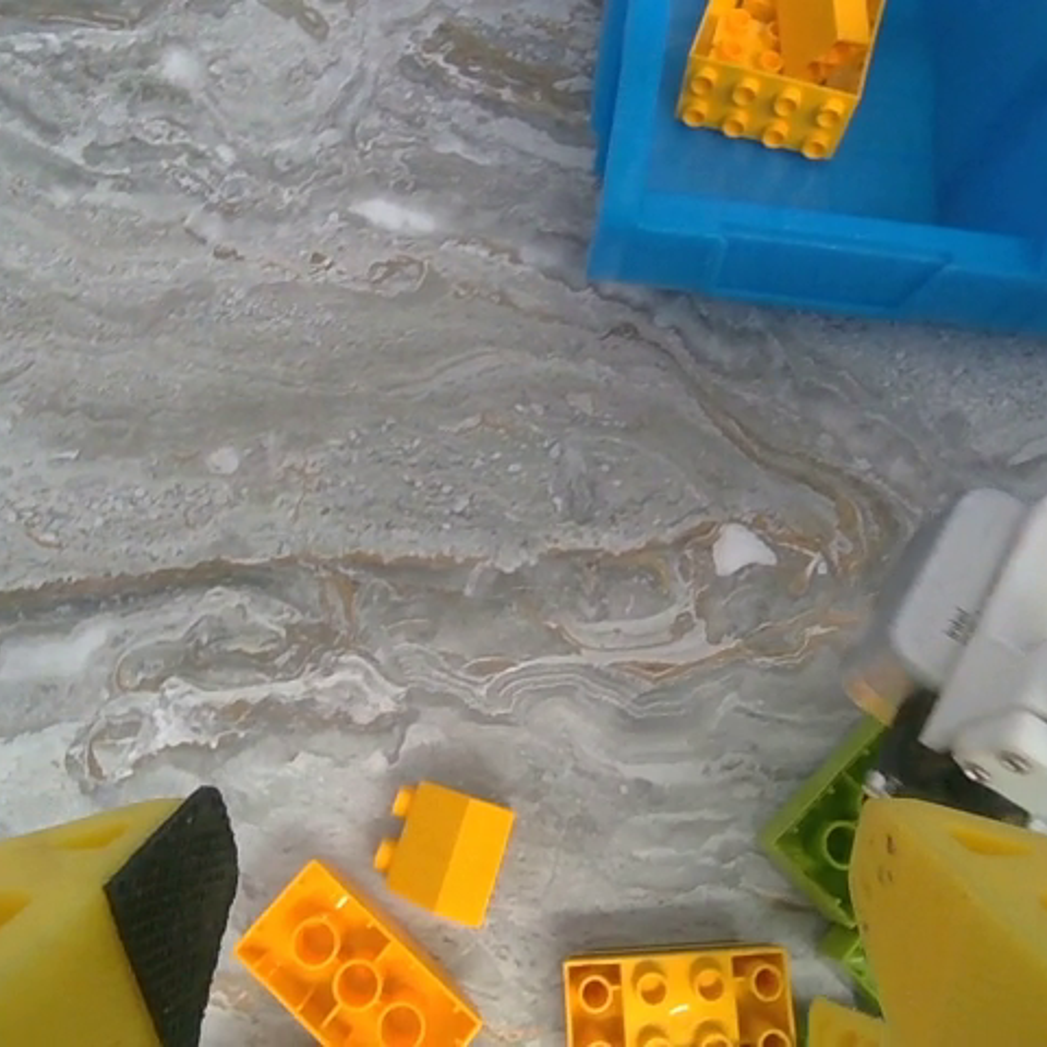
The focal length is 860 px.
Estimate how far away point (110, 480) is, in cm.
28.9
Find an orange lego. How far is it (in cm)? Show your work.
Location: (441, 862)
Edges: (423, 905), (462, 794)
Size in the image = √((462 - 423)² + (905 - 794)²) = 118 px
Real size ≈ 3.1 cm
Distance = focal length × real size / size in the image = 860 × 3.1 / 118 = 22.6 cm
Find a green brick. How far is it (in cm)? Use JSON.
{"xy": [805, 838], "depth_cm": 25.1}
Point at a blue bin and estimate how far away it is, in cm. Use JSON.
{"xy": [1000, 173], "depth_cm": 29.4}
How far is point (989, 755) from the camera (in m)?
0.129
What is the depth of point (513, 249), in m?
0.325
